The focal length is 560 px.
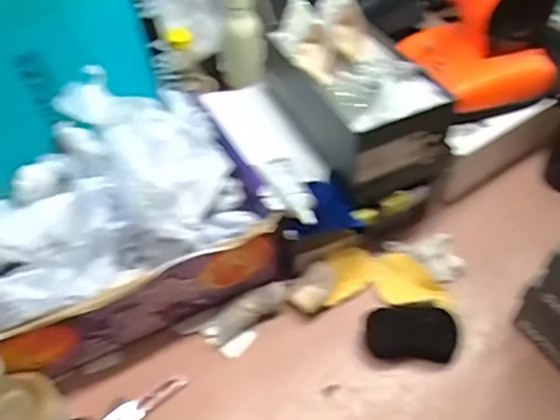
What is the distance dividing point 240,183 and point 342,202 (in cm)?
14.7

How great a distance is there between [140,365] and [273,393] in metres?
0.180

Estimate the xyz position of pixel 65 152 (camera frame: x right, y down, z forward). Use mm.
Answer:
(-289, -78, 754)

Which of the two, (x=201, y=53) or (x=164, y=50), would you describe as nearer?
(x=164, y=50)

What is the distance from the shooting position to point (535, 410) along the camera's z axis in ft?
2.200

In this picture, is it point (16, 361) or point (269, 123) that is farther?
point (269, 123)

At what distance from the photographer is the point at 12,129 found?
0.751m

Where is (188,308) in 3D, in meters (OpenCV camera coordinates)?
(-0.126, 0.136, 0.768)

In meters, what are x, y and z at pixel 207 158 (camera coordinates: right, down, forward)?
(-0.100, -0.072, 0.776)

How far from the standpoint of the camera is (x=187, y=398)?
70.9 cm

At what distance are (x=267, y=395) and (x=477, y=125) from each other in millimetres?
513

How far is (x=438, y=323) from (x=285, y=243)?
0.224 m

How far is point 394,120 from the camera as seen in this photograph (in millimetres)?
698

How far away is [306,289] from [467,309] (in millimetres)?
222

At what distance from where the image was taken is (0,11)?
0.671 meters

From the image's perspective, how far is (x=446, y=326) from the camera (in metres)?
0.727

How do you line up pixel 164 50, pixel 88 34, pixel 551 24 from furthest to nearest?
pixel 551 24 → pixel 164 50 → pixel 88 34

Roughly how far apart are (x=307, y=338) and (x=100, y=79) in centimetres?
44.4

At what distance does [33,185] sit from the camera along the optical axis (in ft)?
2.611

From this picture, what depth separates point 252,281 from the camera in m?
0.770

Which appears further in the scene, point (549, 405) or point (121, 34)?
point (121, 34)

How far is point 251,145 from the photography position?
89.1 cm

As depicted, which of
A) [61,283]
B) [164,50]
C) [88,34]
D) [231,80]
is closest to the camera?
[61,283]
